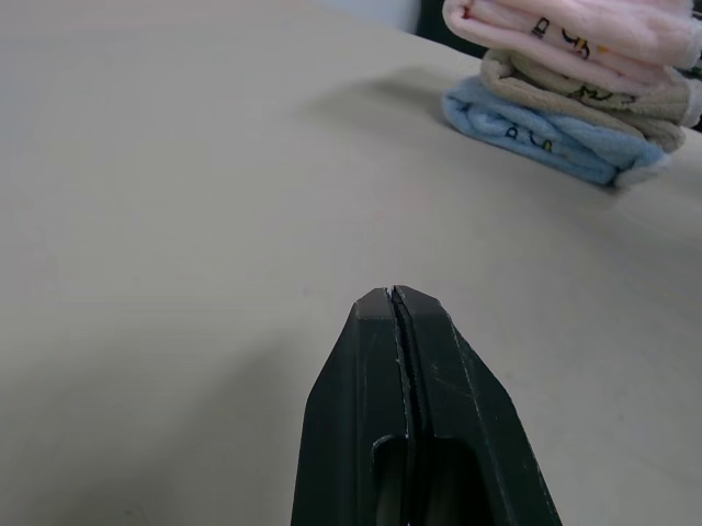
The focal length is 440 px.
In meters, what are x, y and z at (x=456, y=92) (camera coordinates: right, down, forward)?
(0.088, -0.146, 0.360)

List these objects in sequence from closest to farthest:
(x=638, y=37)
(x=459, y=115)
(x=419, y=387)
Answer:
1. (x=419, y=387)
2. (x=638, y=37)
3. (x=459, y=115)

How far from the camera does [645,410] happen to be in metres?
0.165

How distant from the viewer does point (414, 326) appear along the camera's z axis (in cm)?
7.5

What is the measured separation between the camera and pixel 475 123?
0.359 meters

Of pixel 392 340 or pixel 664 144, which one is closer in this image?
pixel 392 340

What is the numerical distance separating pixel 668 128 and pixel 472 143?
14.1cm

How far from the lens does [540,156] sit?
1.139ft

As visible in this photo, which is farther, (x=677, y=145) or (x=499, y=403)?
(x=677, y=145)

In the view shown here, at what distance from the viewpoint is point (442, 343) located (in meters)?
0.072

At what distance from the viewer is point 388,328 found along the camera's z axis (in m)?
0.075

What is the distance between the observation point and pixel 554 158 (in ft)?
1.125

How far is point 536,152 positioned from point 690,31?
0.385 ft

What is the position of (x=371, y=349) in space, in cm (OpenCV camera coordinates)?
(0.3, 1.4, 7.0)

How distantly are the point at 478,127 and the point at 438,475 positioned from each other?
13.61 inches

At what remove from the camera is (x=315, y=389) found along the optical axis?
0.066 meters

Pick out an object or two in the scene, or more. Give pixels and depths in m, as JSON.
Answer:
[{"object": "light blue towel", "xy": [548, 132], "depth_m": 0.336}]

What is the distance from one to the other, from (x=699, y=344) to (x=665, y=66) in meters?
0.211
